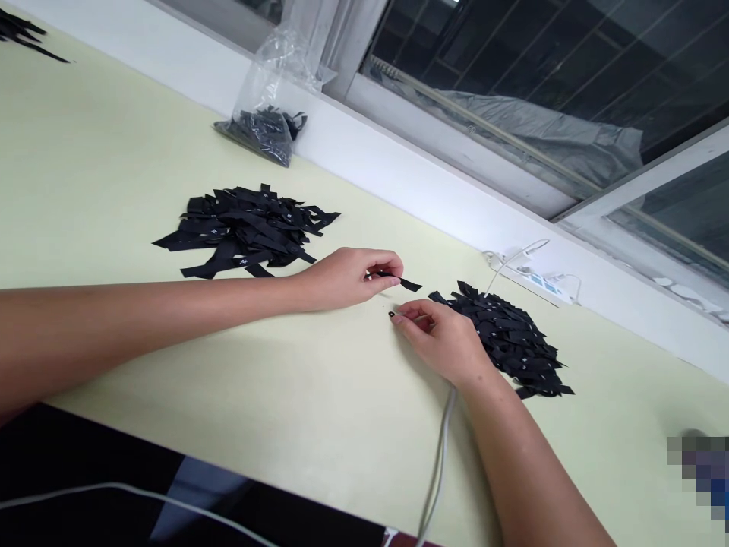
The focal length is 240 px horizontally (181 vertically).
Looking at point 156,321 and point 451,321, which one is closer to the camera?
point 156,321

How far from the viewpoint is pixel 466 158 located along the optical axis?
22.97 inches

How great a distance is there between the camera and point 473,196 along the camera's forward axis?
0.541 metres

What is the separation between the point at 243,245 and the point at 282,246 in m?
0.046

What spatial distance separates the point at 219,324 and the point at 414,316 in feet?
0.749

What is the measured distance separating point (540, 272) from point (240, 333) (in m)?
0.692

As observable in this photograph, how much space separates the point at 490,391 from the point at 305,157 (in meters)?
0.639

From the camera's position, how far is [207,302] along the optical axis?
17.9 cm

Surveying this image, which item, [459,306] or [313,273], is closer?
[313,273]

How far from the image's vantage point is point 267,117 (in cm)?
45.0

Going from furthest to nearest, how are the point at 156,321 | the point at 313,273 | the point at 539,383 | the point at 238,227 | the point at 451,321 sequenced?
the point at 539,383 > the point at 238,227 > the point at 451,321 > the point at 313,273 > the point at 156,321

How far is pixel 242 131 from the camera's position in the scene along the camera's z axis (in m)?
0.445

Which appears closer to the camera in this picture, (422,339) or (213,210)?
(422,339)

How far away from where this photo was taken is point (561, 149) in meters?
0.648

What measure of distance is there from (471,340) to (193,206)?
0.390 metres

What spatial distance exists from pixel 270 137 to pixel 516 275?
0.648m

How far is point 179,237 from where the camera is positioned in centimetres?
27.6

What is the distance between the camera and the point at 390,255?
0.265 metres

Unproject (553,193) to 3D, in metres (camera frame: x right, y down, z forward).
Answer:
(0.456, -0.255, 0.577)

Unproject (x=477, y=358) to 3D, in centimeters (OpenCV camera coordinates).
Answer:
(11.2, 11.1, 24.2)

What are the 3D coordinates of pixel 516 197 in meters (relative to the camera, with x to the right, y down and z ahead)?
(0.390, -0.257, 0.614)

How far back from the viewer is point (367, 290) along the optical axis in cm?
25.4

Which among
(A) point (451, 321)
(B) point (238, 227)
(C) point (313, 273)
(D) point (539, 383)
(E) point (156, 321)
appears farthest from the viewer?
(D) point (539, 383)
